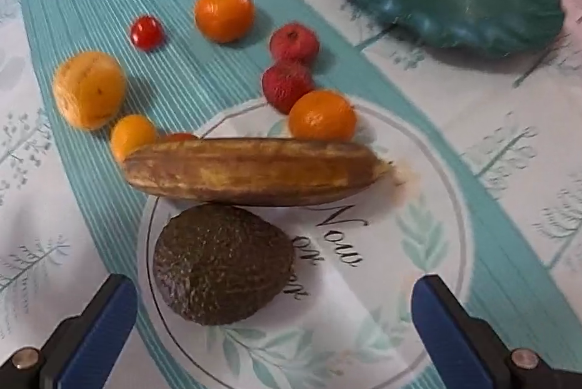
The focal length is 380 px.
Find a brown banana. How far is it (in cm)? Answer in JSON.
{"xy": [264, 172], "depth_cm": 17.3}
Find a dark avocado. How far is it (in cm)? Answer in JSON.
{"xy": [222, 262], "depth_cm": 16.3}
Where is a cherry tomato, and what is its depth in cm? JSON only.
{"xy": [145, 31], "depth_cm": 27.1}
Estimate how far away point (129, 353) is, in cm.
19.8
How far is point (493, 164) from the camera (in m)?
0.229
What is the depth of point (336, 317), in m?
0.201
